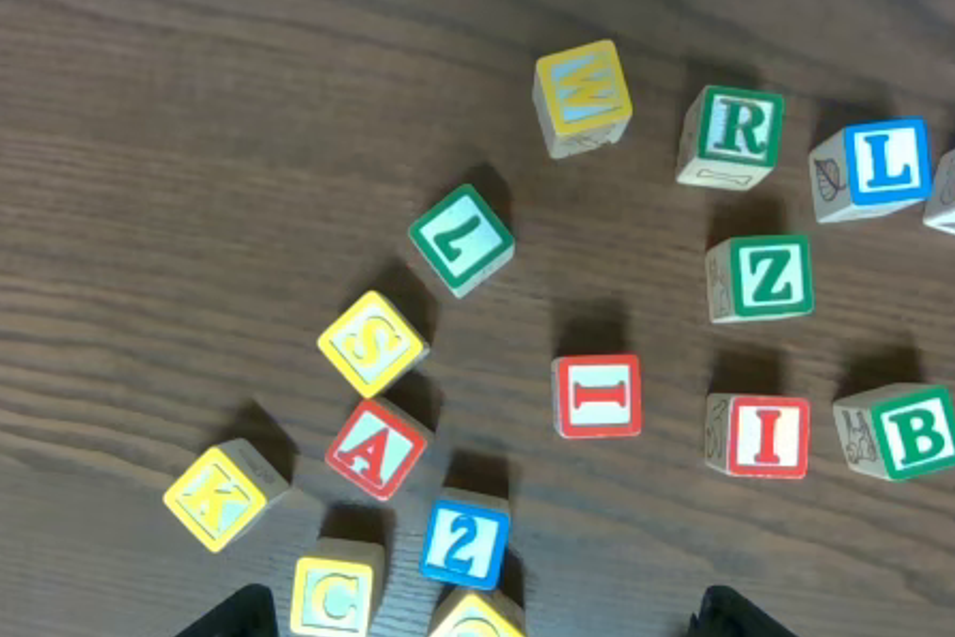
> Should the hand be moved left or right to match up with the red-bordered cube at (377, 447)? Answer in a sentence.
Horizontally, the red-bordered cube at (377, 447) is offset from the gripper to the left.
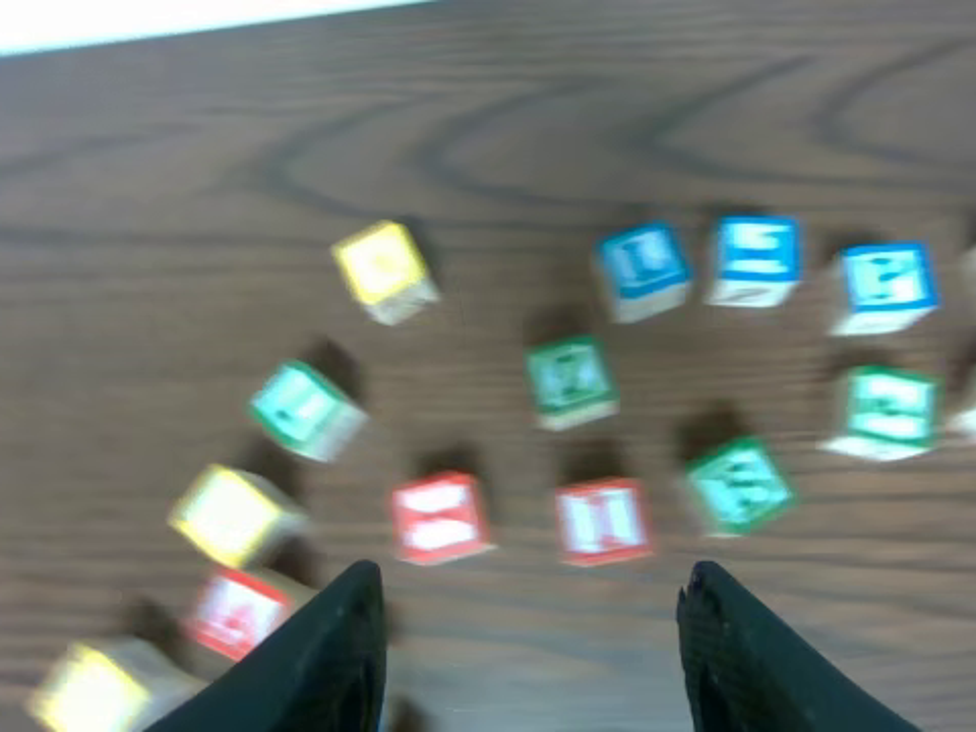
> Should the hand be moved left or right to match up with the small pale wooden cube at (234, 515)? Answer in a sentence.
Horizontally, the small pale wooden cube at (234, 515) is offset from the gripper to the left.
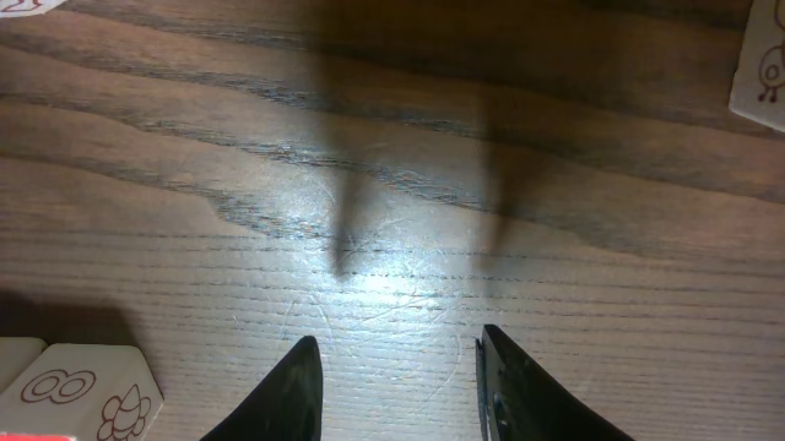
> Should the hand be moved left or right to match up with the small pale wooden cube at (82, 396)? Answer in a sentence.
Horizontally, the small pale wooden cube at (82, 396) is offset from the gripper to the left.
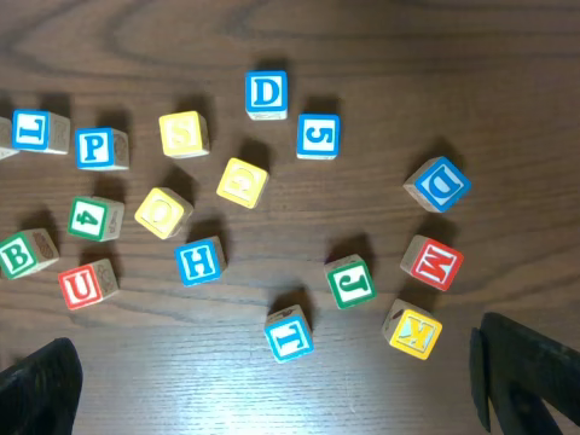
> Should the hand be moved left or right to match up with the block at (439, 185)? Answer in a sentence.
Horizontally, the block at (439, 185) is offset from the gripper to the right.
